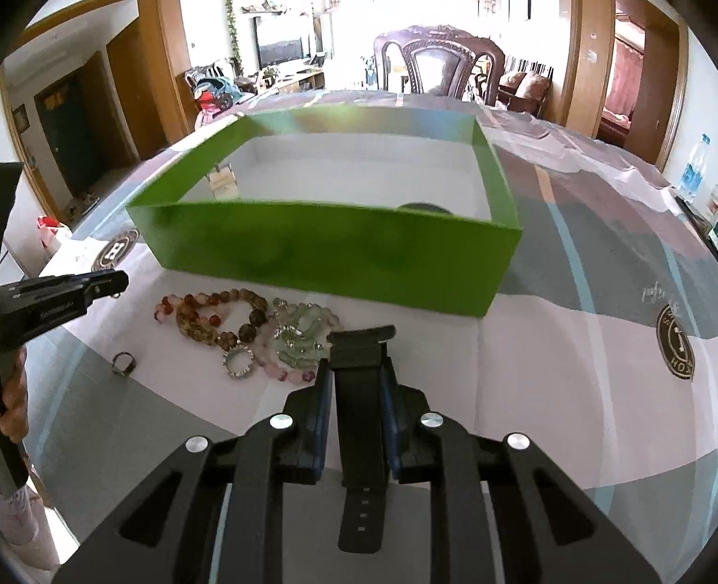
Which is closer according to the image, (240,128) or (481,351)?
(481,351)

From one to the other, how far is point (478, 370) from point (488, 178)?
140 millimetres

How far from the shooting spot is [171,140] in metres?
2.44

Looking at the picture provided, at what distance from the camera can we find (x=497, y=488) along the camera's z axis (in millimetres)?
57

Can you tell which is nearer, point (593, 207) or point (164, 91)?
point (593, 207)

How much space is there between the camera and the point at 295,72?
3.44 metres

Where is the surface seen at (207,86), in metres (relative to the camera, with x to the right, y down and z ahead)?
(-1.547, -2.113, 2.054)

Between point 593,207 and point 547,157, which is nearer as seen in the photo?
point 593,207

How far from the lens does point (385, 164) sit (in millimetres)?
303

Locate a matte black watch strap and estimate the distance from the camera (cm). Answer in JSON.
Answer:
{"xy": [359, 410], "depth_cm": 11.0}

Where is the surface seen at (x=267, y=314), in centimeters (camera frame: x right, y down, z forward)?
(-6.2, 1.5, 18.5)

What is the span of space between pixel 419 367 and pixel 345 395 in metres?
0.06

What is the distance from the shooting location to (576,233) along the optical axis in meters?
0.23

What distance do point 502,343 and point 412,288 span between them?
2.70 inches

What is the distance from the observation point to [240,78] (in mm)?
2532

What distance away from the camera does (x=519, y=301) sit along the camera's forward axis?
0.18 metres

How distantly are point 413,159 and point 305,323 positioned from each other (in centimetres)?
23.0

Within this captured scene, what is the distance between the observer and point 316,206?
5.30 inches
